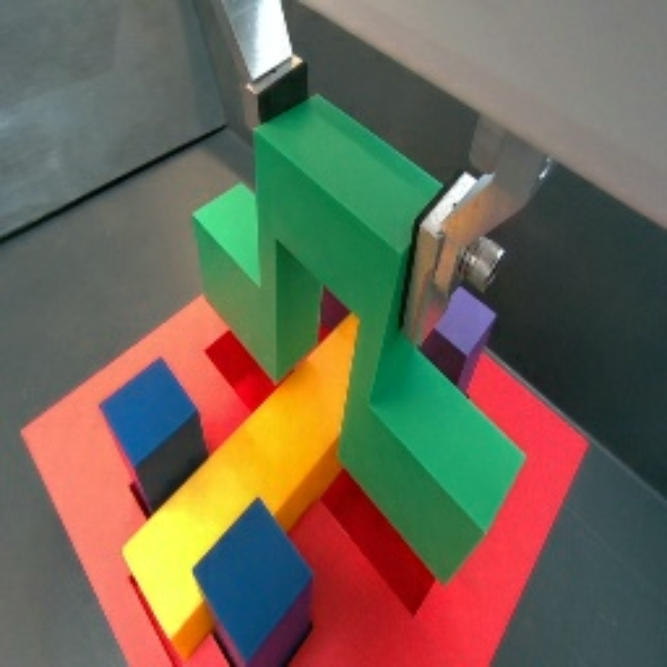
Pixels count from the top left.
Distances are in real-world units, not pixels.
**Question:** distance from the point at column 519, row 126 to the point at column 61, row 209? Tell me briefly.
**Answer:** It comes to 45.1 cm.

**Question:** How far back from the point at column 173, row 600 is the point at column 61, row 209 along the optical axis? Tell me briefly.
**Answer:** Estimated 24.3 cm.

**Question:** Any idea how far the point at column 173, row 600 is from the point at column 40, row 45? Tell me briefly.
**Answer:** It's about 43.4 cm.

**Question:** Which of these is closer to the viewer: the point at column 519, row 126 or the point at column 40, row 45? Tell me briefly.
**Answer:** That would be the point at column 519, row 126.

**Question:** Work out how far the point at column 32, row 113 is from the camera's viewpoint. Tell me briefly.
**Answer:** Around 38.7 cm.

